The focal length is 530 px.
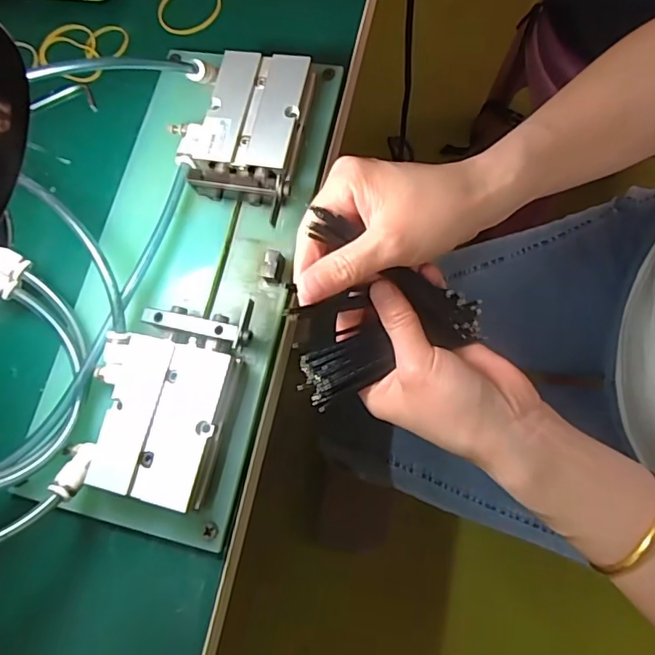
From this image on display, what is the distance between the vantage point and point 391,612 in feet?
3.130

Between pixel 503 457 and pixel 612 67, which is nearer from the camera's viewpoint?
pixel 503 457

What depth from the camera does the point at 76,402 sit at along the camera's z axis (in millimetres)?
279

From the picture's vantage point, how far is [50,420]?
277 mm

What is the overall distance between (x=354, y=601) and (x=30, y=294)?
2.750ft

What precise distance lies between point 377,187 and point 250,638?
35.43 inches

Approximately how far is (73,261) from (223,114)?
0.417 feet

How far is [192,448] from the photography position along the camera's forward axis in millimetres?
261

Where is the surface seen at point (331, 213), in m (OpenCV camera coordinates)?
(0.002, -0.058, 0.263)

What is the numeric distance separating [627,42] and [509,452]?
0.255 meters

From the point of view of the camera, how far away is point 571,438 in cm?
27.2

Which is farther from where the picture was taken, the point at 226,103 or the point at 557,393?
the point at 557,393

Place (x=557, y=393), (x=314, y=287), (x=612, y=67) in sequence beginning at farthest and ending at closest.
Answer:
(x=557, y=393) → (x=612, y=67) → (x=314, y=287)

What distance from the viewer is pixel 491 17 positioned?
1262 mm

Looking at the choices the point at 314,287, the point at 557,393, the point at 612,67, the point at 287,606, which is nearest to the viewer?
the point at 314,287

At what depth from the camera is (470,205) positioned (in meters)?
0.254

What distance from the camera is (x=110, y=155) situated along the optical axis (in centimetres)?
33.6

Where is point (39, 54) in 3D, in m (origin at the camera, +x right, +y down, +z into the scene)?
(-0.204, -0.194, 0.361)

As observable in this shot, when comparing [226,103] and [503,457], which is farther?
[226,103]

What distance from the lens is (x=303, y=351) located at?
0.296 meters

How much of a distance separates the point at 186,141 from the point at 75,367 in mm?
139

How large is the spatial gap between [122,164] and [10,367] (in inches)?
5.39

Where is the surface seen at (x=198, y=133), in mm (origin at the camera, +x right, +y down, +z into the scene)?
(-76, -114, 300)
